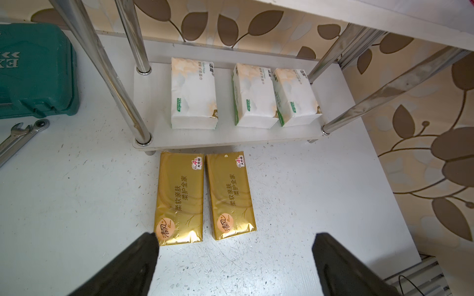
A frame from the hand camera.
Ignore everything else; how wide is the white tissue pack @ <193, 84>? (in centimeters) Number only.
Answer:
8.4
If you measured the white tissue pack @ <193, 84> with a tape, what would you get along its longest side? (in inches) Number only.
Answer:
5.3
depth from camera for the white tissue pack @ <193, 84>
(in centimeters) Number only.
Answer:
32.7
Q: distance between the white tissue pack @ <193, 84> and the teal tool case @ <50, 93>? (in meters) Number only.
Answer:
0.265
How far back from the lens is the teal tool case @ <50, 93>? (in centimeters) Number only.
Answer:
30.8
